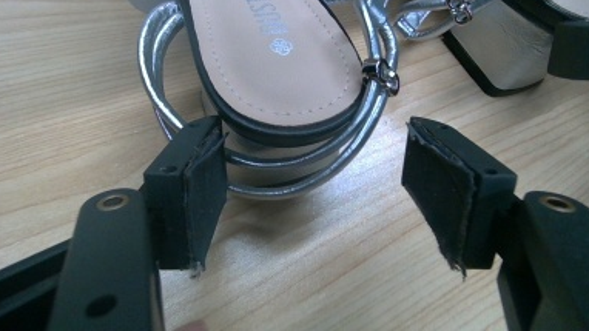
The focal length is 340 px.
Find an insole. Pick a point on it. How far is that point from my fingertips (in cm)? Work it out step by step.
Where the fingertips would meet: pixel (308, 131), depth ≈ 10.8 cm
Insole: pixel (279, 57), depth ≈ 11.8 cm
Ahead = object depth - fingertip depth = 11.8 - 10.8 = 1.0 cm
Right of the fingertips ≈ -1.0 cm
Down from the fingertips ≈ -2.7 cm
Total distance = √(ahead² + right² + down²) = √(1.0² + (-1.0)² + (-2.7)²) = 3.0 cm
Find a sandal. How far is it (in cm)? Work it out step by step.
Location: (295, 96)
Edge pixels: (142, 80), (397, 80)
Size in pixels = 397 - 142 = 255 px
Physical size ≈ 7.6 cm
Distance = focal length · physical size / size in pixels = 340 · 7.6 / 255 = 10.1 cm
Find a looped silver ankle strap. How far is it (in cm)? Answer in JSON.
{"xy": [463, 2], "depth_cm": 14.3}
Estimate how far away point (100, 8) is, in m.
0.170
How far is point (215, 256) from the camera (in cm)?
12.2
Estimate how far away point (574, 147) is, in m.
0.178
